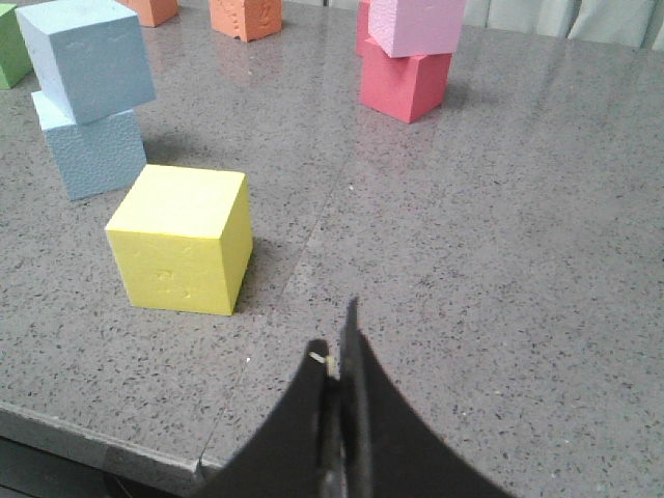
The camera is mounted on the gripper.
Operator: I'd like the distance from the camera to the spot at (x=128, y=119).
Robot: 36.4 cm
Operator: What's the distance to the spot at (x=389, y=481) from the camera position?
Robot: 6.4 cm
Operator: The spot at (x=350, y=279) and the spot at (x=324, y=24): which of them is farther from the lens?
Robot: The spot at (x=324, y=24)
Operator: How far is the spot at (x=157, y=148) from me, looking through this camera?
Robot: 43.3 cm
Operator: Tell me which of the spot at (x=376, y=363) and the spot at (x=512, y=55) sits nearer to the lens.
Robot: The spot at (x=376, y=363)
Operator: Next, the distance between the spot at (x=389, y=481) and the spot at (x=350, y=279).
Robot: 26.4 cm
